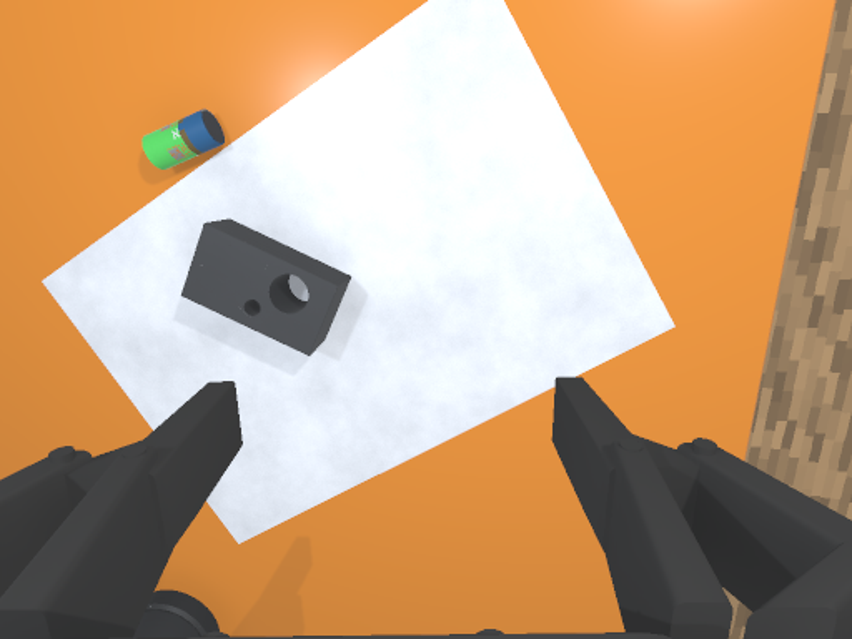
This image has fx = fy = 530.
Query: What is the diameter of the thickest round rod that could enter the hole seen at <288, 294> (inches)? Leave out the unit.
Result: 1.1
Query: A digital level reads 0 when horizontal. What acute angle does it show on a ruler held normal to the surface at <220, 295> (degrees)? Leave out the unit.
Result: 90
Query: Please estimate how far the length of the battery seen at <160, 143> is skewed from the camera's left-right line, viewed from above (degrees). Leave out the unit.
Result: 21
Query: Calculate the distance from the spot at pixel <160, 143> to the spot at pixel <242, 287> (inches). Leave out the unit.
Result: 4.5
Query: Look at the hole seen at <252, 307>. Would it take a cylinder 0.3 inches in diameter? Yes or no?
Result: yes
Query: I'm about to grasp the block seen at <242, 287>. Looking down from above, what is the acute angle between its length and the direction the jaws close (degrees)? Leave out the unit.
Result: 25
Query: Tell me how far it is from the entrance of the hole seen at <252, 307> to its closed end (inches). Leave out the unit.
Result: 0.8
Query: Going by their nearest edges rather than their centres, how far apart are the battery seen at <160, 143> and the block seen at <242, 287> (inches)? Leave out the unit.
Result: 1.9
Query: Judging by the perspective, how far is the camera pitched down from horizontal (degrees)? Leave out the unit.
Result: 74
